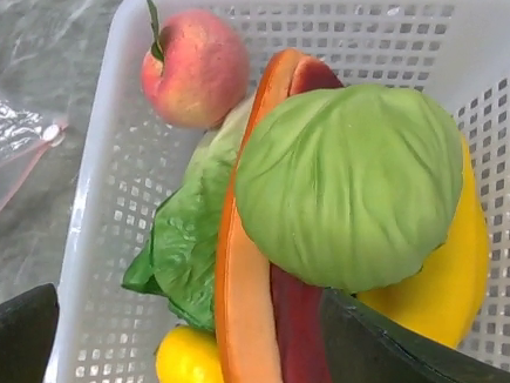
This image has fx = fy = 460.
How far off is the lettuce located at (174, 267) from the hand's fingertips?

Around 13.1 centimeters

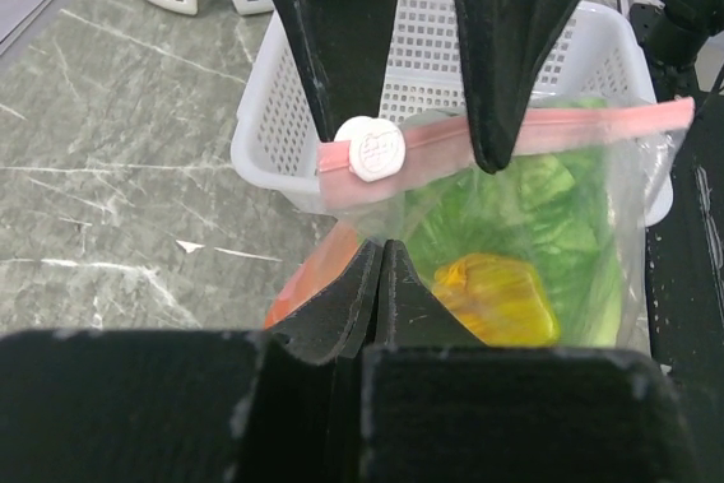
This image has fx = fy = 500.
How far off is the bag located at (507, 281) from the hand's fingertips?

Around 5.9 centimeters

